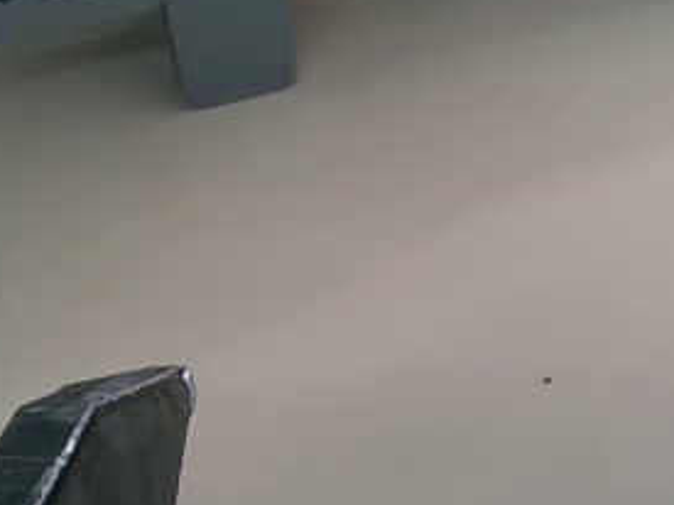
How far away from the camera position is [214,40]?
13.35 inches

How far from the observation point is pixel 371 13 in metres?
0.388

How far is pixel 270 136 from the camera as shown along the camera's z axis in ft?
1.112

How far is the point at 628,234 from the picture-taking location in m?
0.297

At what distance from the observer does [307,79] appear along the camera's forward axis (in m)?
0.360

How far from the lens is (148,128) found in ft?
1.130

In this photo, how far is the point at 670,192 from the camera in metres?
0.309
